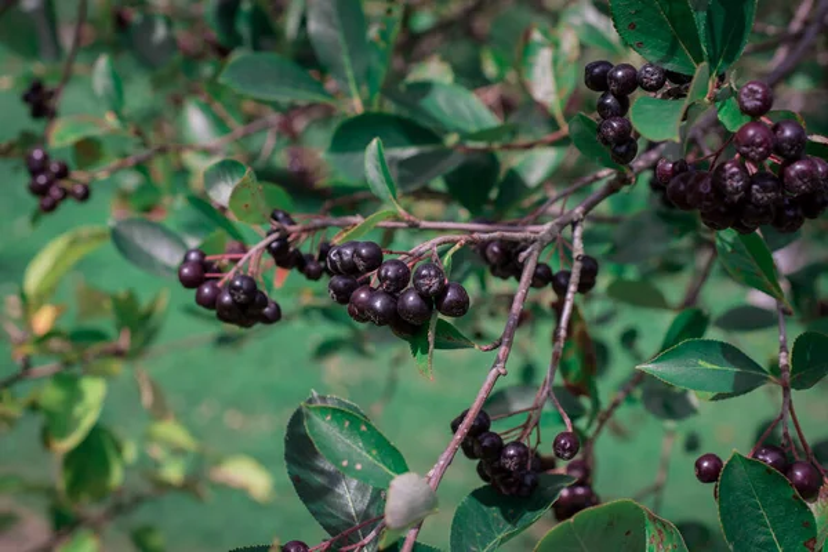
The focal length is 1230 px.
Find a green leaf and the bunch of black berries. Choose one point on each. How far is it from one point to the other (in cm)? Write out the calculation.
Green leaf: pixel (327, 479), depth ≈ 43.1 cm
Bunch of black berries: pixel (500, 458), depth ≈ 41.3 cm
Gap across the image ≈ 6.0 cm
Depth gap = 43.1 − 41.3 = 1.8 cm
Straight-line distance = √(gap across the image² + depth gap²) = √(6.0² + 1.8²) = 6.3 cm
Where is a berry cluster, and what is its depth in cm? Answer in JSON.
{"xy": [752, 175], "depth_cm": 38.0}
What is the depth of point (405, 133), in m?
0.558
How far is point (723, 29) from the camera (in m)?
0.410
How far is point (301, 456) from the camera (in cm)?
43.3
